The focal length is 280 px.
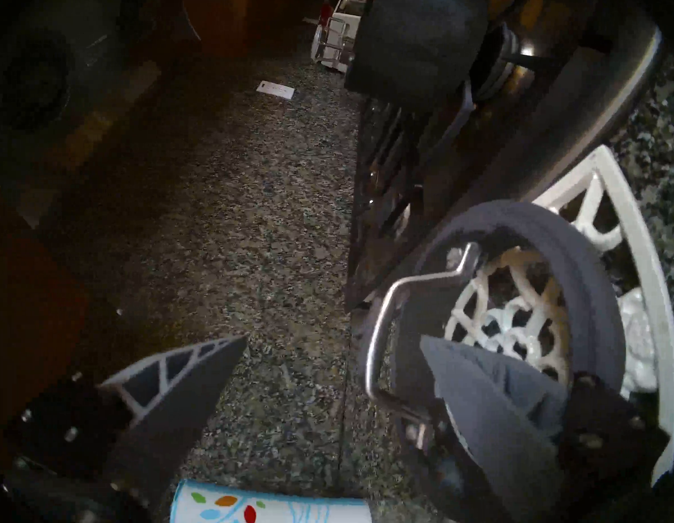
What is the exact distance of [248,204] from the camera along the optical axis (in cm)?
59.1

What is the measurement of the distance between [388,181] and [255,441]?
0.43 meters

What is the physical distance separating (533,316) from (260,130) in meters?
0.77

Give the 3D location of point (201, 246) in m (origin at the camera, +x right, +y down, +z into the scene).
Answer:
(-0.262, -0.030, 0.514)

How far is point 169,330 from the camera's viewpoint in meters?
0.43

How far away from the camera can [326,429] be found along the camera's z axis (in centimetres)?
41.7

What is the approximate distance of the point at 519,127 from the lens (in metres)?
0.15

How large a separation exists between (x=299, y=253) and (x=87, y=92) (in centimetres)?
59.4

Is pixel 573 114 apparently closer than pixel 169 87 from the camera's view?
Yes

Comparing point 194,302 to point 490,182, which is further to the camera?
point 194,302

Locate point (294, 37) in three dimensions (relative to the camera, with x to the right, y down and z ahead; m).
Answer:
(-0.183, -0.974, 1.082)

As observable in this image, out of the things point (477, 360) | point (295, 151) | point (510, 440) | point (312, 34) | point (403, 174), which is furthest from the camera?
point (312, 34)

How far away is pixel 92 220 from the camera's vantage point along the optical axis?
474mm

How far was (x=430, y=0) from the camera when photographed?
172 mm

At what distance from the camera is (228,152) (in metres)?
0.65

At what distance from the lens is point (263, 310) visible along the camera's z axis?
487 mm

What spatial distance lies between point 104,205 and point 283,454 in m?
0.58

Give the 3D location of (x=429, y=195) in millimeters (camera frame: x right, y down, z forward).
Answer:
(91, -64, 266)

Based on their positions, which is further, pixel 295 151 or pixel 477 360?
pixel 295 151

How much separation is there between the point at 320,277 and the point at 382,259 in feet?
0.72

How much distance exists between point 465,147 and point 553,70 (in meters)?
0.10

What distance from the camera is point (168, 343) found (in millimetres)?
416

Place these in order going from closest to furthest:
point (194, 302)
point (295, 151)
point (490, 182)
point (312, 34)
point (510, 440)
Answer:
point (510, 440), point (490, 182), point (194, 302), point (295, 151), point (312, 34)
